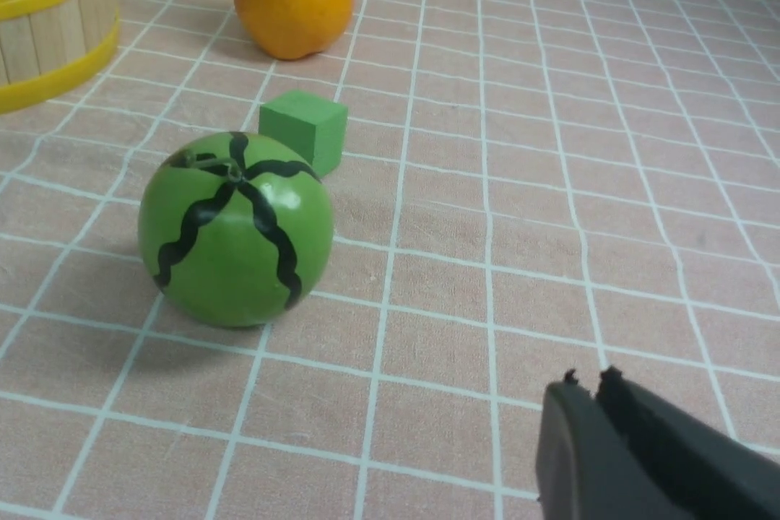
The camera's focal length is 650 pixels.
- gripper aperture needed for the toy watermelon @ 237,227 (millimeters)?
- roughly 72 millimeters
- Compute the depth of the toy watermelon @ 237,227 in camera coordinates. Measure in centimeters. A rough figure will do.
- It's about 23 centimeters away.
